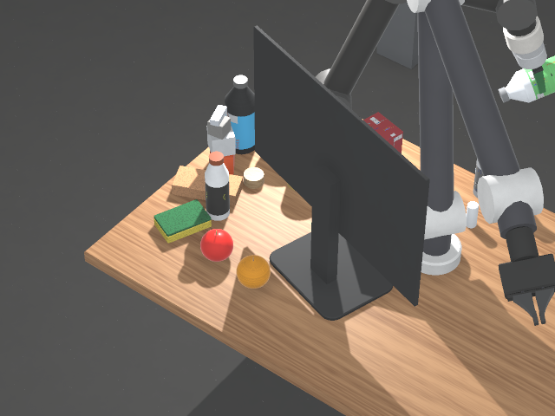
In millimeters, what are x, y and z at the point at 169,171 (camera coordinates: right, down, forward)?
(-302, -103, 4475)

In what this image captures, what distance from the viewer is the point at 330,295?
3.147 m

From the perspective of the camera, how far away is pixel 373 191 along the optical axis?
9.526 ft

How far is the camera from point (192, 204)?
3.305 m

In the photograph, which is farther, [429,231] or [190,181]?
[190,181]

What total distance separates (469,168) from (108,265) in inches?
61.34

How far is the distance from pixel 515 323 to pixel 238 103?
0.746 meters

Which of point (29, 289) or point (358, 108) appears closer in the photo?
point (29, 289)

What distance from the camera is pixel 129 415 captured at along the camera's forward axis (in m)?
3.860

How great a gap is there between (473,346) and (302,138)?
20.34 inches

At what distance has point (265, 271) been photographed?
3.140 m

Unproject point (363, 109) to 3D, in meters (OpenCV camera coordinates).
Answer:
(0.251, -0.287, 4.664)

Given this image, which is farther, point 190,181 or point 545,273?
point 190,181

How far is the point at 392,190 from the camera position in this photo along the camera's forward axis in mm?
2843

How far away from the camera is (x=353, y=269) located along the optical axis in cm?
319.6

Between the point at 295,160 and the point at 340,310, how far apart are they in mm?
305

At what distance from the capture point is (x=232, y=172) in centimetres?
340.4

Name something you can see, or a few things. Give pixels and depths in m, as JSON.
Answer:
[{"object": "sponge", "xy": [182, 221], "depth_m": 3.270}, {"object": "cylinder", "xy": [472, 214], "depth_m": 3.265}]
